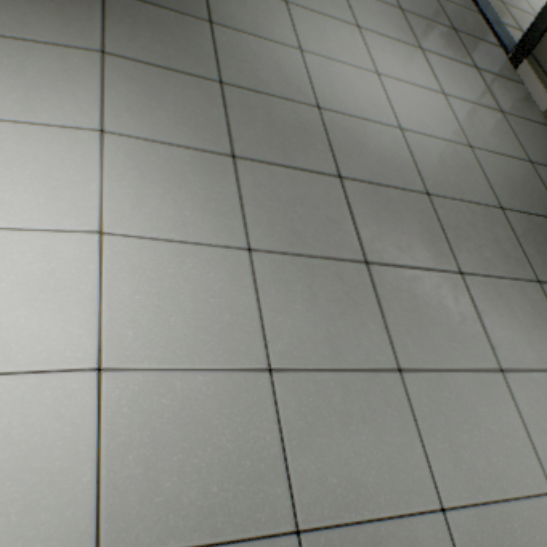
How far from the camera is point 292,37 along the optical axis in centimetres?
305

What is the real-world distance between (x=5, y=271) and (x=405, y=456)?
1.34 metres

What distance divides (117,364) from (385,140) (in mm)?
1881

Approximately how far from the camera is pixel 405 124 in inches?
115

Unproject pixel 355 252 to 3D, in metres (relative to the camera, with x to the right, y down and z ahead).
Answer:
(0.35, -0.08, 2.12)

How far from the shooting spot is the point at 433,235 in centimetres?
238

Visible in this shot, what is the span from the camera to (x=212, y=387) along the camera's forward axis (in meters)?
1.54

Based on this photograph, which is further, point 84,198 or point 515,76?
point 515,76

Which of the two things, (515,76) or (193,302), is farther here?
(515,76)

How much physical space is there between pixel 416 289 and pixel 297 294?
558 mm

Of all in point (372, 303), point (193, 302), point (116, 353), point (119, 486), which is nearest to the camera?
point (119, 486)

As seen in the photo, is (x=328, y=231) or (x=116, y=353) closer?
(x=116, y=353)

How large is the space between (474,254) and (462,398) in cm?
84

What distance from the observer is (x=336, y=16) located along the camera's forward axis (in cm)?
344

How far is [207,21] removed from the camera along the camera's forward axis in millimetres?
2828

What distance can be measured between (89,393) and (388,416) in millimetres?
930

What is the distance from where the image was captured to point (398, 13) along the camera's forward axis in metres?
3.86

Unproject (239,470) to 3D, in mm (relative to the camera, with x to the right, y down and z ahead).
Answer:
(-89, 555, 1400)

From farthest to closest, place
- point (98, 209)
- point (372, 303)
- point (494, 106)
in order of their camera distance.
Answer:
point (494, 106)
point (372, 303)
point (98, 209)

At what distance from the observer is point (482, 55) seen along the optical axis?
400 centimetres

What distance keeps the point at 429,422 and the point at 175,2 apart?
2.41 m

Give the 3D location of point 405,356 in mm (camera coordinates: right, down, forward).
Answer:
(498, 317, 1852)

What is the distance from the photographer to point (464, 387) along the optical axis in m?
1.85
